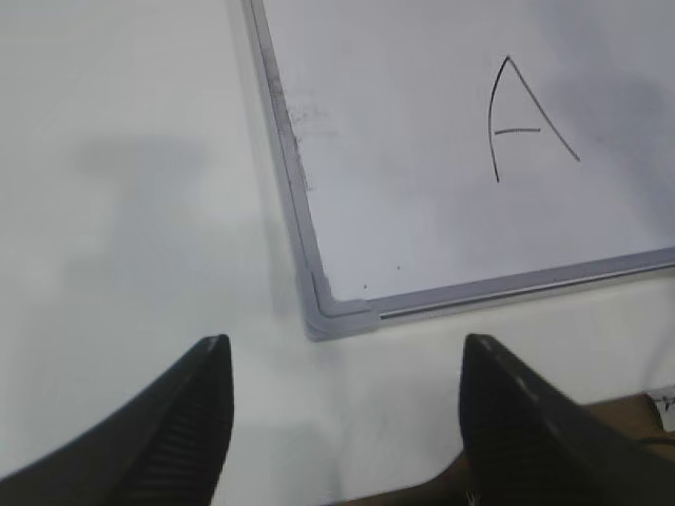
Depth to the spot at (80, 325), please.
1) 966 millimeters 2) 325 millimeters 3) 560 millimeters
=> 2) 325 millimeters
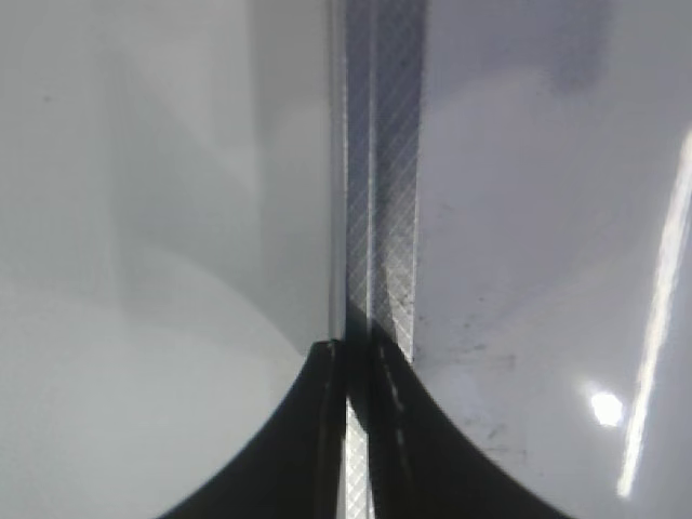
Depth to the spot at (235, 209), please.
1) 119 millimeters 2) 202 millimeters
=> 1) 119 millimeters
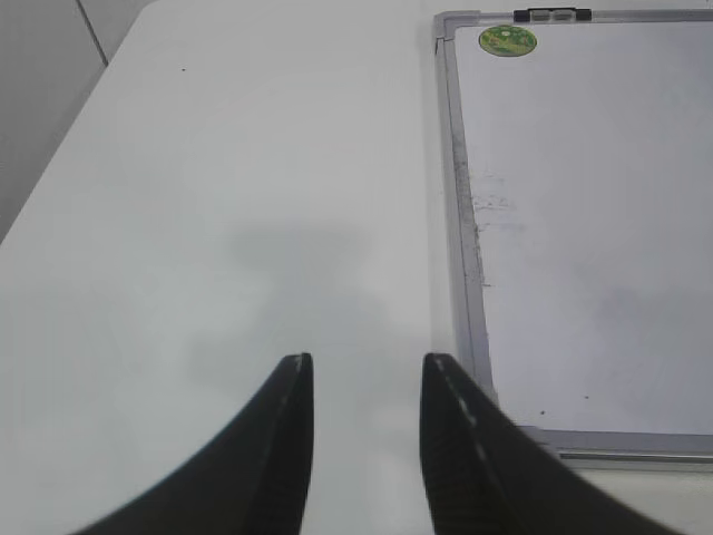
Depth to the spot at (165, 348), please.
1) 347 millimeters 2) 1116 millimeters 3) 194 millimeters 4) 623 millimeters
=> 1) 347 millimeters
